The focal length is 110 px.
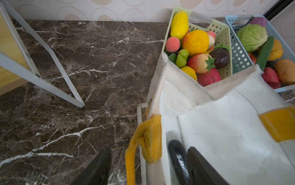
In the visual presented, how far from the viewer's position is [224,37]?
0.39 m

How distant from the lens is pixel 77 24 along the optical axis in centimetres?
38.8

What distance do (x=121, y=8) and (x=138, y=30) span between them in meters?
0.09

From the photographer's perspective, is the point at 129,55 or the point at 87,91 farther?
the point at 129,55

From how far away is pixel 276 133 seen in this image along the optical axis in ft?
0.47

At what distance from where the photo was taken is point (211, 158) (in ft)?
0.79

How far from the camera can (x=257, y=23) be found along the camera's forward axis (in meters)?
0.41

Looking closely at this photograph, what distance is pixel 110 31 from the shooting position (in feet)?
1.31

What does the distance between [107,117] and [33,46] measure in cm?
31.2

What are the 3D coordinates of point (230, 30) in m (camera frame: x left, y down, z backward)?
(-0.296, -0.205, -0.383)

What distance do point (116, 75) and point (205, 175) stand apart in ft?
1.05

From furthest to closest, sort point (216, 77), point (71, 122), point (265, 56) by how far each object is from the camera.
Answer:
point (265, 56) → point (216, 77) → point (71, 122)

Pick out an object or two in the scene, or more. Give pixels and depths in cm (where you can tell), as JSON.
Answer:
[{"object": "yellow handle", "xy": [149, 138]}, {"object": "dark eggplant", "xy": [177, 163], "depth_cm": 25.1}]

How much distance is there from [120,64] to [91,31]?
163mm

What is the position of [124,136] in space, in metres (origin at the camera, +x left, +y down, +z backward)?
(0.060, 0.107, -0.284)

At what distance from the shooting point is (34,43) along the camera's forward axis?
0.34m

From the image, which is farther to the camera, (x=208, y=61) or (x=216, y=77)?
(x=216, y=77)

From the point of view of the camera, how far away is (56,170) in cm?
24.0
